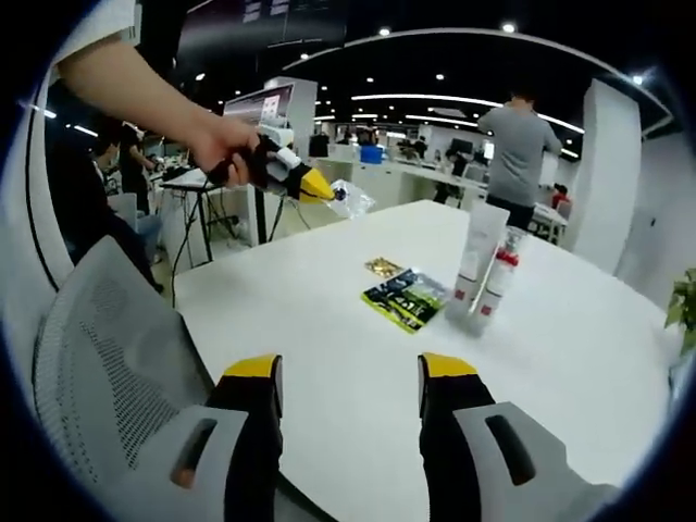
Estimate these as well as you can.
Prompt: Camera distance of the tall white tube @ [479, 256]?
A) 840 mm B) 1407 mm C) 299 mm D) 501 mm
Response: C

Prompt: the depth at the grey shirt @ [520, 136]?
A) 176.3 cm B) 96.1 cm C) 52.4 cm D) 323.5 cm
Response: B

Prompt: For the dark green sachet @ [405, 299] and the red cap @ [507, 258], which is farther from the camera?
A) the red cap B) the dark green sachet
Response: B

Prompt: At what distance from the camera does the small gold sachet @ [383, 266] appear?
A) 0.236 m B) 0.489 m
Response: B

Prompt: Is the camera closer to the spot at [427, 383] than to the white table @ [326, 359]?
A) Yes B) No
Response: A

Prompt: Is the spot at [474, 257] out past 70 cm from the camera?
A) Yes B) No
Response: B

